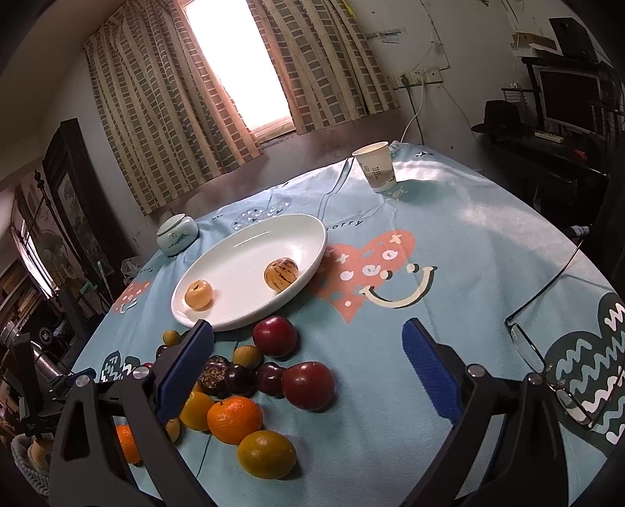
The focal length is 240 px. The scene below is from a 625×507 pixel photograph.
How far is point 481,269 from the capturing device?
0.19m

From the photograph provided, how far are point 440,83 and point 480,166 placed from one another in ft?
1.64

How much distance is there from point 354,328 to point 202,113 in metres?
1.18

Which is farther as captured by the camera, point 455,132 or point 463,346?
point 455,132

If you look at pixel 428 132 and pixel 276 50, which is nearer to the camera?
pixel 276 50

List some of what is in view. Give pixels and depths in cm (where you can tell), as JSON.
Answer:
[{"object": "orange", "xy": [234, 419], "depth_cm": 13.8}, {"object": "monitor", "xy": [566, 98]}, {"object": "dark red plum", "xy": [308, 385], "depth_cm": 14.8}, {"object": "paper cup", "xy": [376, 166], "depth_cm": 40.3}]

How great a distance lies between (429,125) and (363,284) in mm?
1102

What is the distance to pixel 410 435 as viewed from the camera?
0.368 ft

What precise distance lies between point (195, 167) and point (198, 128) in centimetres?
21.0

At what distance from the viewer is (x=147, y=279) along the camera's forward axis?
21.69 inches

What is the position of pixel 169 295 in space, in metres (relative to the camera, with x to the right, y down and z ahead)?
(-0.279, 0.081, 0.418)

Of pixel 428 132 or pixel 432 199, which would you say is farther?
pixel 428 132

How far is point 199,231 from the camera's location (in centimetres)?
68.4

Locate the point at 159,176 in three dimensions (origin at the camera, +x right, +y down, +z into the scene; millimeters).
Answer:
(-851, -446, 1125)

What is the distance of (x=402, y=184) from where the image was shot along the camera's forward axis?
406 mm

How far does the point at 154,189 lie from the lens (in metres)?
1.12

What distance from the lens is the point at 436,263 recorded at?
8.90 inches

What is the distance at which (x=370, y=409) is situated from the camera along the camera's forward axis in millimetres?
142
